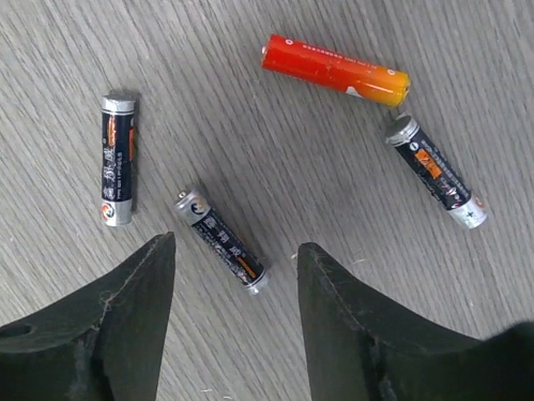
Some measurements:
- lateral correction for the orange-red battery at pixel column 295, row 59 (metres): right: 0.018
- the dark battery at pixel column 201, row 216 L-R distance from jaws (metres): left: 0.011
- end effector to the orange-red battery at pixel column 295, row 59 axial (metres): 0.032
- the dark battery at pixel column 201, row 216 offset from the fingertips along pointing direction (metres): 0.010
